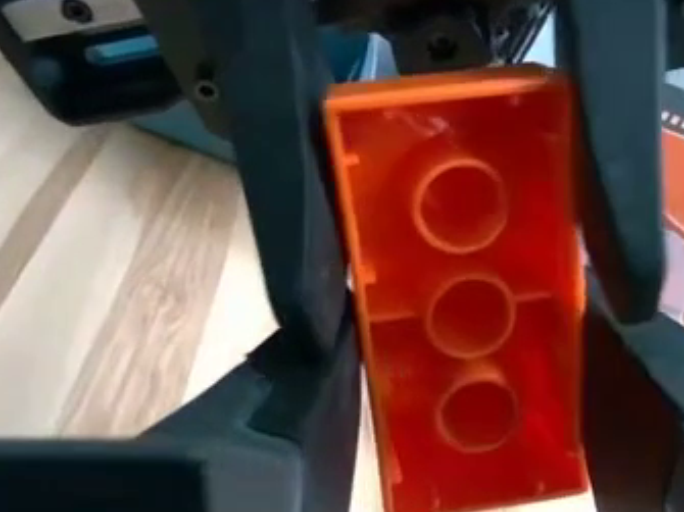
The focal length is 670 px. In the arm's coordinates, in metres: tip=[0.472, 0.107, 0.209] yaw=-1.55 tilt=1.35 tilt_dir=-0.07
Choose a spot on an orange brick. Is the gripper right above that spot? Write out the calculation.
Orange brick: at (460, 302)
Spot straight below the gripper: (443, 305)
Error right in the picture ≈ -0.003 m
Error up in the picture ≈ -0.012 m
Picture right, in the arm's axes = (cos(yaw), sin(yaw)) = (cos(-1.55), sin(-1.55)) = (0.021, -1.000)
Picture up, in the arm's axes = (-sin(yaw), cos(yaw)) = (1.000, 0.021)
Move = error right * picture right + error up * picture up = -0.003 * (0.021, -1.000) + (-0.012) * (1.000, 0.021) = (-0.012, 0.003) m
Target = tip + move = (0.472, 0.107) + (-0.012, 0.003) = (0.460, 0.110) m
Distance to move = sqrt((-0.012)^2 + 0.003^2) = 0.012 m
Lined up (within 0.02 m)? 0.012 < 0.02, so yes
